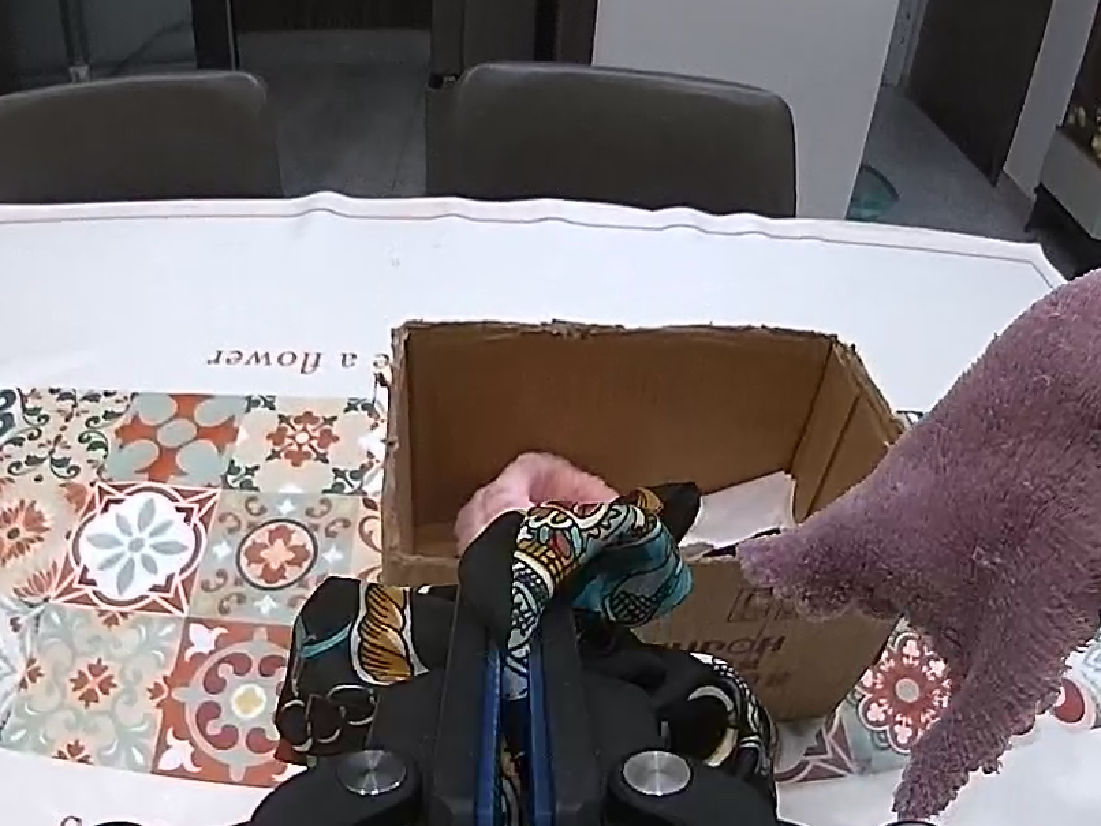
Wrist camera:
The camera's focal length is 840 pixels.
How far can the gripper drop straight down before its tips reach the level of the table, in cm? 28.9 cm
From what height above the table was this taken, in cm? 40.1 cm
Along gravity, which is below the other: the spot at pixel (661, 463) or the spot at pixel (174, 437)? the spot at pixel (174, 437)
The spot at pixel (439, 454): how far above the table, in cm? 7.0 cm
